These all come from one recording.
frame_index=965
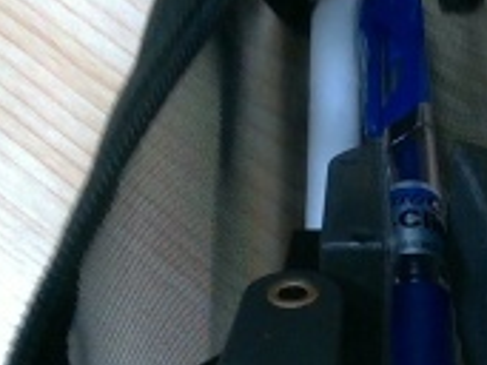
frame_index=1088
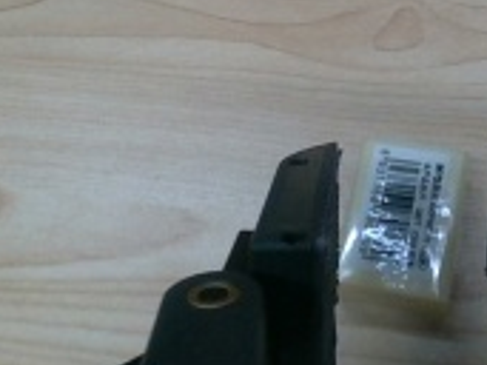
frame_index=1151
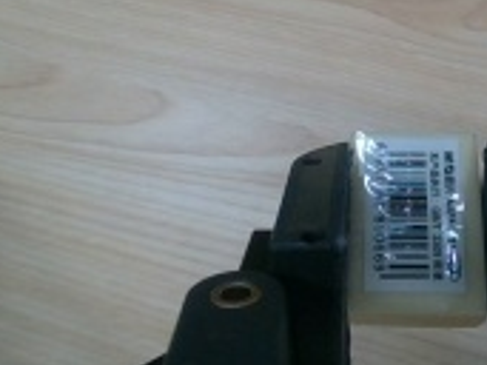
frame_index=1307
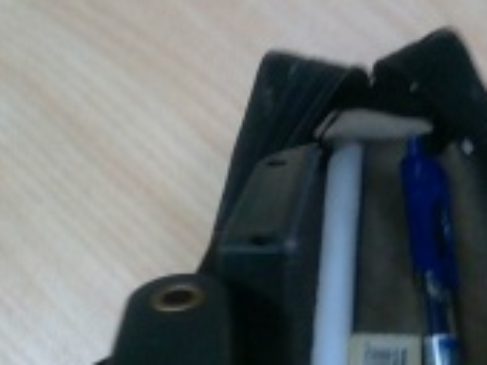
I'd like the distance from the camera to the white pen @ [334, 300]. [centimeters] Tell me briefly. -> Maybe 19.8 cm.
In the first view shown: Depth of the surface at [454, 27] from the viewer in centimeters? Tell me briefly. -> About 15.6 cm from the camera.
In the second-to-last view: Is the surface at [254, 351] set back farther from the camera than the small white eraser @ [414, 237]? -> no
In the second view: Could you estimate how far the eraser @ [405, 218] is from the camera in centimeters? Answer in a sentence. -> The camera is 11.7 cm from the eraser @ [405, 218].
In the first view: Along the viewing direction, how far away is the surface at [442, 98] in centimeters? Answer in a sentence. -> The depth is 15.0 cm.
